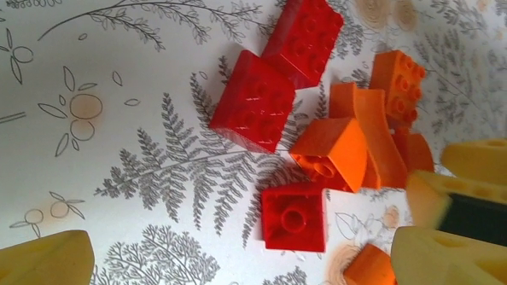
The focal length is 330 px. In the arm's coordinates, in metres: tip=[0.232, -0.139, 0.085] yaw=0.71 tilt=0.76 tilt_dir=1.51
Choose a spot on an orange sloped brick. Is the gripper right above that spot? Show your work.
Orange sloped brick: pixel (329, 150)
Spot straight below the gripper: (156, 204)
Gap right in the image ≈ 0.081 m
Gap up in the image ≈ 0.024 m
Image right, in the arm's axes = (cos(yaw), sin(yaw)) = (cos(0.71), sin(0.71)) = (0.758, 0.652)
Image up, in the arm's axes = (-sin(yaw), cos(yaw)) = (-0.652, 0.758)
Move = gap right * image right + gap up * image up = 0.081 * (0.758, 0.652) + 0.024 * (-0.652, 0.758) = (0.046, 0.071) m
Goal = tip + move = (0.232, -0.139) + (0.046, 0.071) = (0.278, -0.068) m
Distance to move = sqrt(0.046^2 + 0.071^2) = 0.085 m
Lined up (within 0.02 m)? 0.085 >= 0.02, so no
